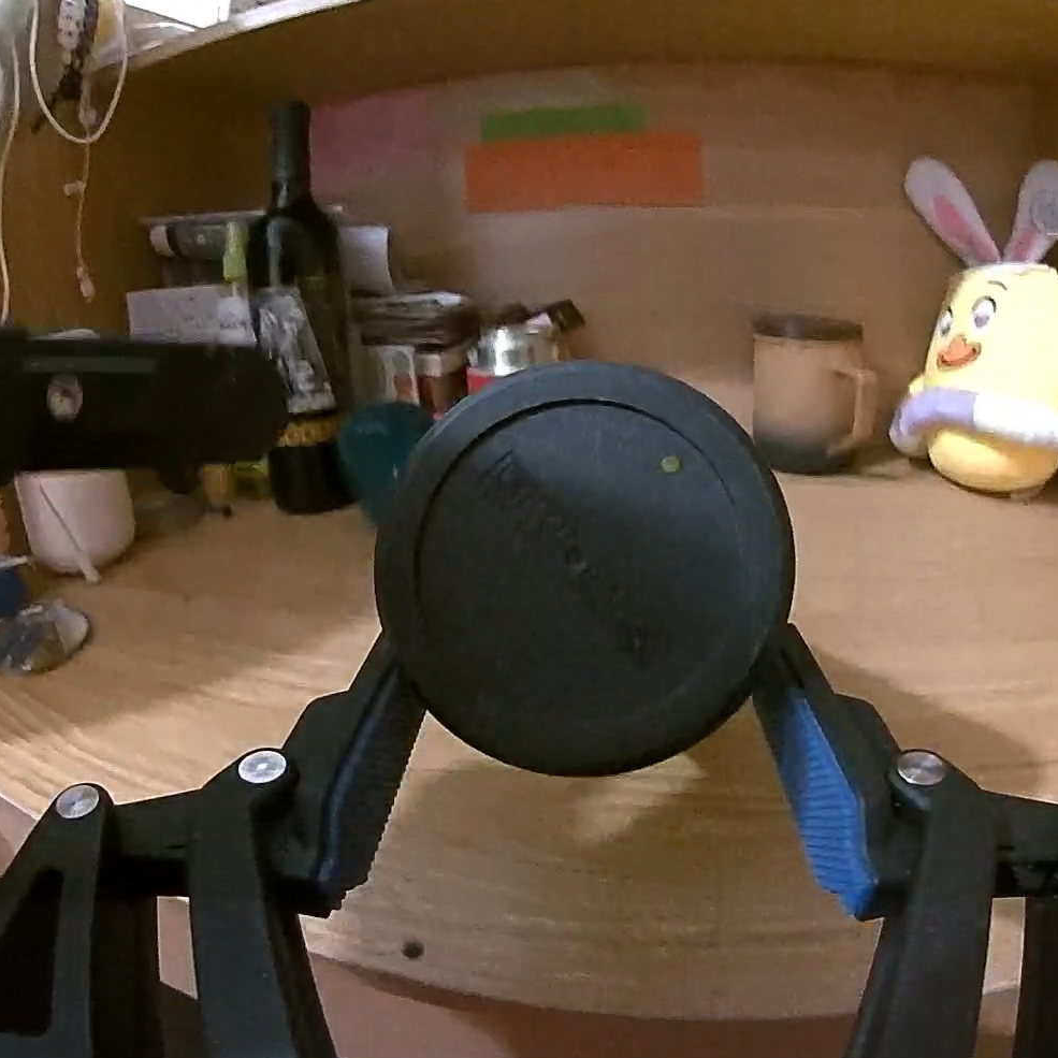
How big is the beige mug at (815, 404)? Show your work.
Physical span ~ 12.1 cm
Endpoints: (815, 317), (815, 474)
Span in the image = 474 - 317 = 157 px
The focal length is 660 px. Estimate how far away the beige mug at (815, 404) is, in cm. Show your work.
Distance = focal length * physical span / span in the image = 660 * 12.1 / 157 = 50.9 cm
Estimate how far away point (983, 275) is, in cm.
42.3
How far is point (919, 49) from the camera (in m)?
0.394
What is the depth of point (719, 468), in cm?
9.8
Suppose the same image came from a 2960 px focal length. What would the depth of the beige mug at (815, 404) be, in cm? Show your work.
Distance = focal length * physical span / span in the image = 2960 * 12.1 / 157 = 228.1 cm
